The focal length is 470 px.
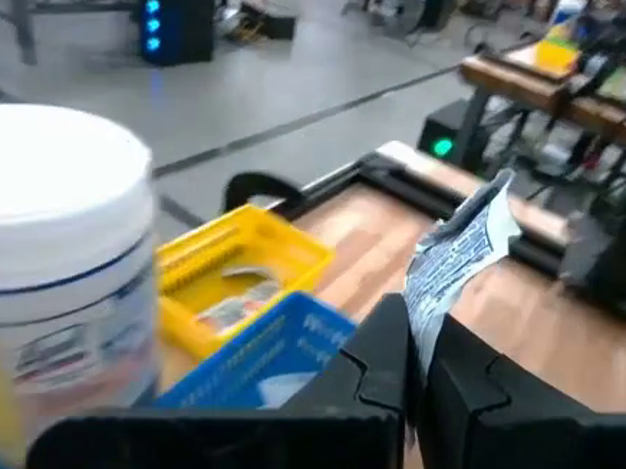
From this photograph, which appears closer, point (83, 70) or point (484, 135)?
point (484, 135)

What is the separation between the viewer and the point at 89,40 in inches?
138.24

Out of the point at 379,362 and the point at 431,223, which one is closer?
the point at 379,362

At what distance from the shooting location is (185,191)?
215.1 centimetres

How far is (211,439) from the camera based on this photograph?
0.115ft

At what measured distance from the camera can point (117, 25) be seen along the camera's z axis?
3.937m

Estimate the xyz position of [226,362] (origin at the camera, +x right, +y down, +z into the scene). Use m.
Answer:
(-0.061, 0.091, 0.338)

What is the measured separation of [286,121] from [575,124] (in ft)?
6.037

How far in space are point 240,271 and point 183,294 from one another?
5.9cm

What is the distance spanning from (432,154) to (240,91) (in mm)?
1567

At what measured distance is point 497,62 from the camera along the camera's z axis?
165.9 cm

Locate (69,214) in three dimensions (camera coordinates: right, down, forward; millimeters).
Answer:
(-97, -8, 197)

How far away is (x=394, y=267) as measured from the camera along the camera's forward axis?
53.6 centimetres

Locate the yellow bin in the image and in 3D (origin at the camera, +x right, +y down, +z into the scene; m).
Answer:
(237, 273), at (-0.073, 0.039, 0.471)

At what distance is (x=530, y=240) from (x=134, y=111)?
2.549m

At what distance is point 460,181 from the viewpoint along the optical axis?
74.3 cm

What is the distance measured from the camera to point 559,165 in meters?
2.751

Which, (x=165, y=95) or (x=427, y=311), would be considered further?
(x=165, y=95)
